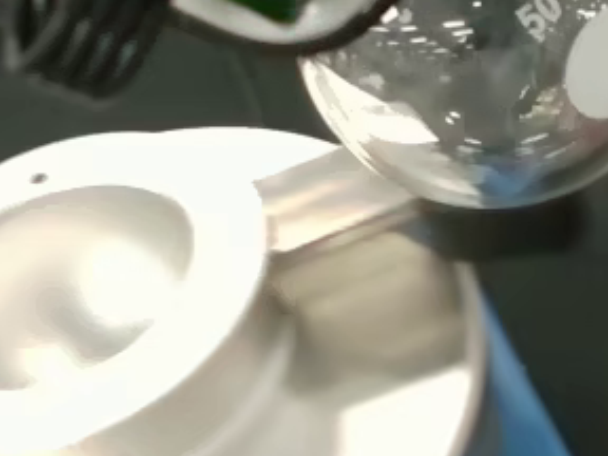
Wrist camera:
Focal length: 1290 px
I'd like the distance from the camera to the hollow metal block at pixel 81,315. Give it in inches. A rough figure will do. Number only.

10

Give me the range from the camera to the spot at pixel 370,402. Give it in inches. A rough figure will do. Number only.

9

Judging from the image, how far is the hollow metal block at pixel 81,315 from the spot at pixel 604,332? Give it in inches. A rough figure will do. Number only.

6

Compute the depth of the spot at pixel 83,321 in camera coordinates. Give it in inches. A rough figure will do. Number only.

10

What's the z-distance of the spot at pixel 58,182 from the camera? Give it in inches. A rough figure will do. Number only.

10

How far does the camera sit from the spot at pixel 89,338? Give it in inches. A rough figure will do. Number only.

10

